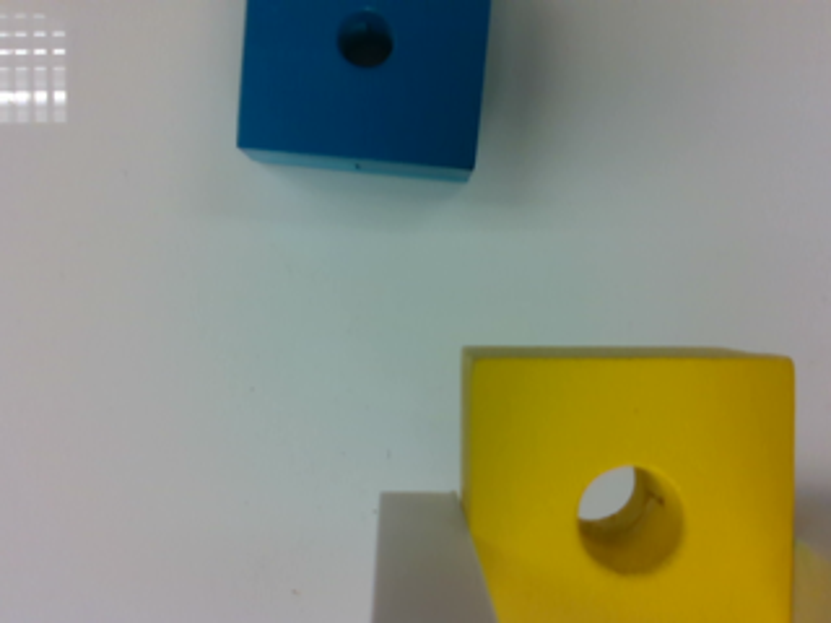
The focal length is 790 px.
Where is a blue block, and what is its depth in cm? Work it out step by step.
Location: (357, 86)
Edge pixels: (242, 72), (480, 90)
Size in the image = √((480 - 242)² + (90 - 72)²) = 239 px
True size ≈ 6.6 cm
Distance from the camera = focal length · true size / size in the image = 790 · 6.6 / 239 = 21.8 cm
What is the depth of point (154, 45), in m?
0.25
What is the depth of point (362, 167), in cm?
23.6
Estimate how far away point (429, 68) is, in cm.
22.1
